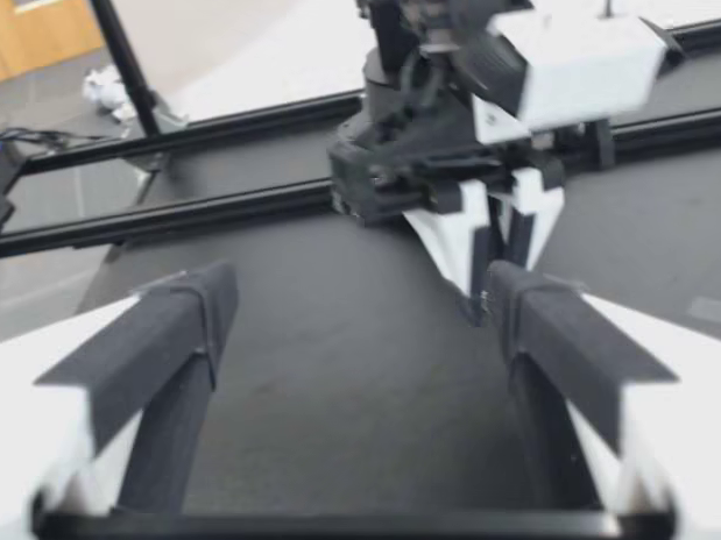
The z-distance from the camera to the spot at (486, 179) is 15.1 inches.
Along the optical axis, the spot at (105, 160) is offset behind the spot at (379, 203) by 18.0 inches.
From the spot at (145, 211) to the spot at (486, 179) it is 16.1 inches.
